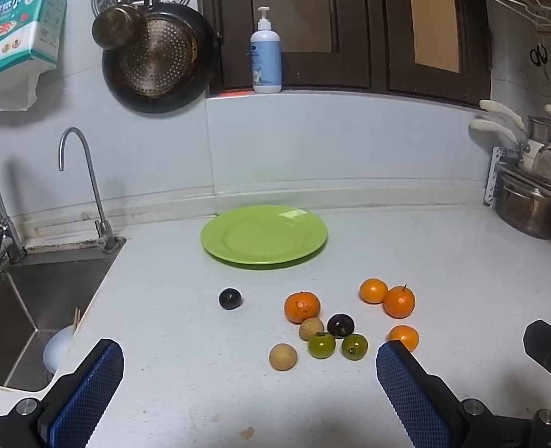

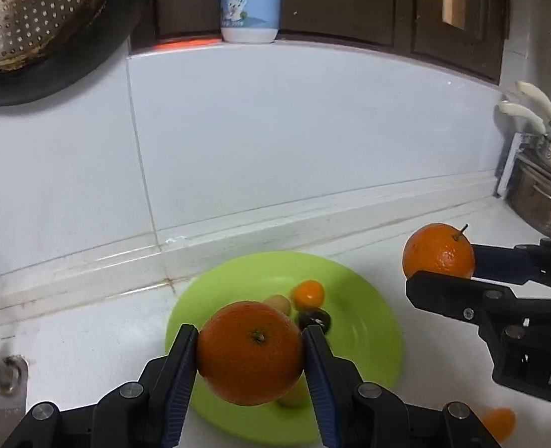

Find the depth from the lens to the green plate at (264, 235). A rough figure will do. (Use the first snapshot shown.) 55 centimetres.
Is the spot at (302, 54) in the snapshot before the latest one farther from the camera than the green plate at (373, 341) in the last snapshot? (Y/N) Y.
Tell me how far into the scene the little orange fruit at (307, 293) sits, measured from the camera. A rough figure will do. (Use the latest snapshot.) 29 centimetres.
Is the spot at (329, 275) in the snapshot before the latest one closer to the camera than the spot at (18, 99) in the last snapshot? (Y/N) N.
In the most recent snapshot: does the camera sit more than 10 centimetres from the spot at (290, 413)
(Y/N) Y.
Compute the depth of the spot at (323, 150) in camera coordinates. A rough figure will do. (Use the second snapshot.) 36 centimetres.
